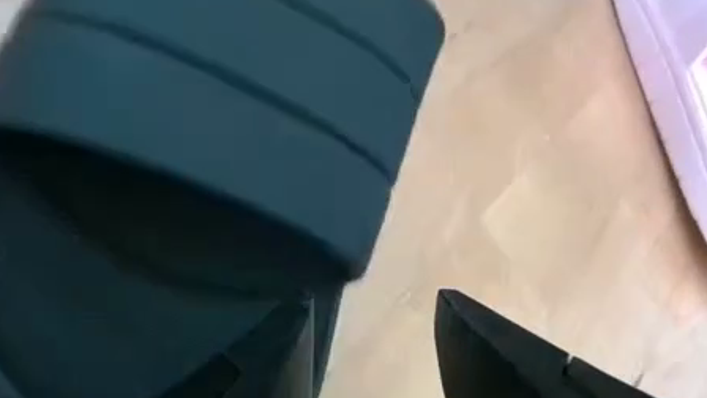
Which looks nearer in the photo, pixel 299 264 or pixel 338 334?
pixel 299 264

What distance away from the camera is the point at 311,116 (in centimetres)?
11.9

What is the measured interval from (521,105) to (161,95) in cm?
18.6

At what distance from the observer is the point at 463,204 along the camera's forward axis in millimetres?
201

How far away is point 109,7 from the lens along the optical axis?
102mm

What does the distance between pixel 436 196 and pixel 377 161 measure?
0.072m

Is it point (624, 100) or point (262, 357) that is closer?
point (262, 357)

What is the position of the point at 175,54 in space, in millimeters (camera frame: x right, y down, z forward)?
(-37, -30, 106)

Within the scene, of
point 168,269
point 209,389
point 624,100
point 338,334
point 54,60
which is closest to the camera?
point 209,389

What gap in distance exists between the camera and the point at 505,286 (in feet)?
0.648

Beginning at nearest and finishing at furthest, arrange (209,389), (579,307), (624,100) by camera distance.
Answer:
(209,389), (579,307), (624,100)

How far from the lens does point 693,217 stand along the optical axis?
11.71 inches

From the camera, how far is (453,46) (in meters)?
0.233

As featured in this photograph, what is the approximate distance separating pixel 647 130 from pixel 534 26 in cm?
9.4

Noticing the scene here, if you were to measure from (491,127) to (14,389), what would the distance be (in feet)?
0.641

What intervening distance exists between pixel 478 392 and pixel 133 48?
0.092 metres

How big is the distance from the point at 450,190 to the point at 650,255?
0.427 ft

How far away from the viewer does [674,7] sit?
0.303m

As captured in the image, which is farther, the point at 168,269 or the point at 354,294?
the point at 354,294

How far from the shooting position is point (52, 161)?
0.114 m

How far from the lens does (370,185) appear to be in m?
0.125

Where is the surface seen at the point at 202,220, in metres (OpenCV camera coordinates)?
(-0.037, 0.005, 0.124)

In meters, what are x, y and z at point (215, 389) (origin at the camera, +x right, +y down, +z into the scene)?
(-0.017, 0.024, 0.061)
